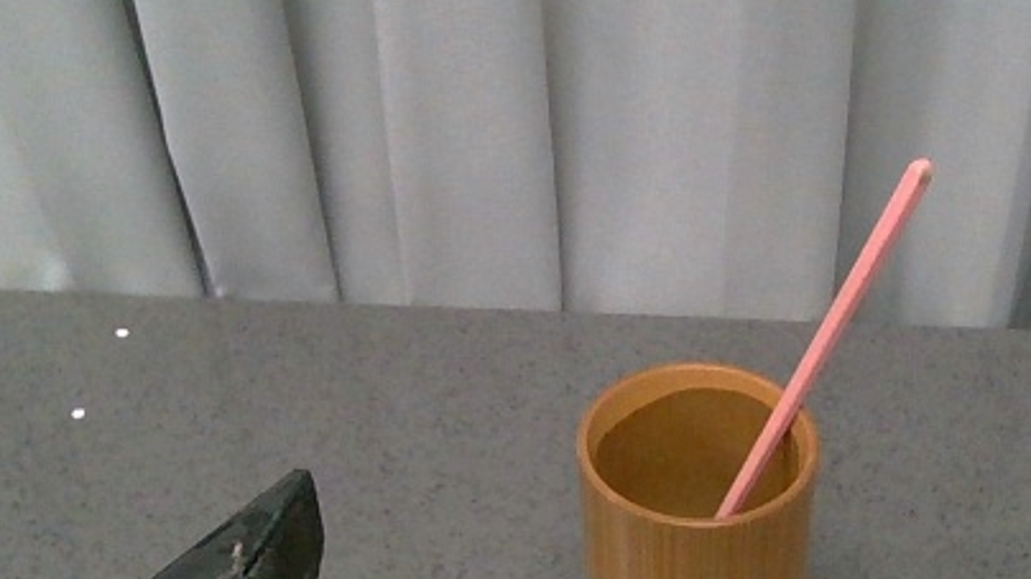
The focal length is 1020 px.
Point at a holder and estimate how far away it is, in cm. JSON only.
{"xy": [697, 570], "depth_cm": 32.2}
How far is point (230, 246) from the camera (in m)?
0.623
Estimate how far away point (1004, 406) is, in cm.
56.1
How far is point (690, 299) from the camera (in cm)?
63.3
